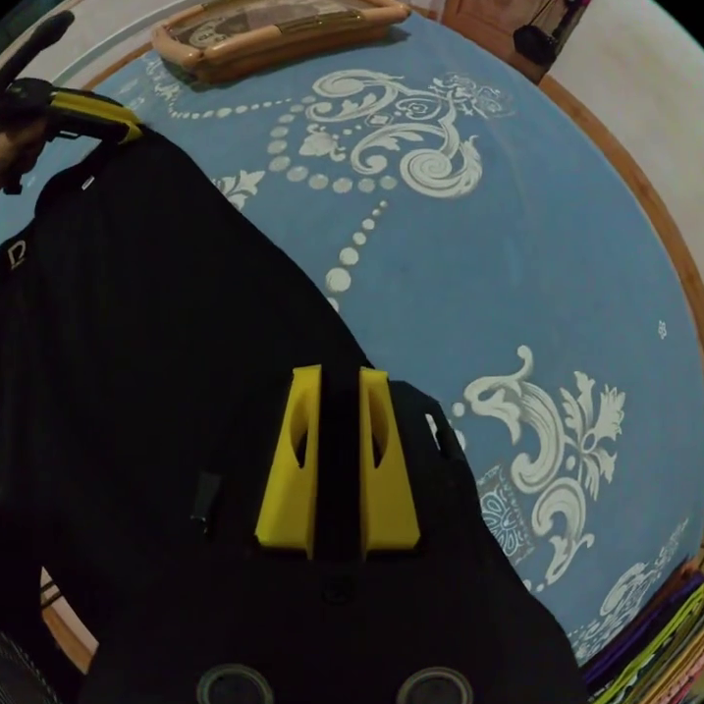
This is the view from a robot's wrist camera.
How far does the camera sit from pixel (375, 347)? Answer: 0.220 m
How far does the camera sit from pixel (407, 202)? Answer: 0.244 m
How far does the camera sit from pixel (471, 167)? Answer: 0.253 m
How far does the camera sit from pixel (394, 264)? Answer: 0.234 m
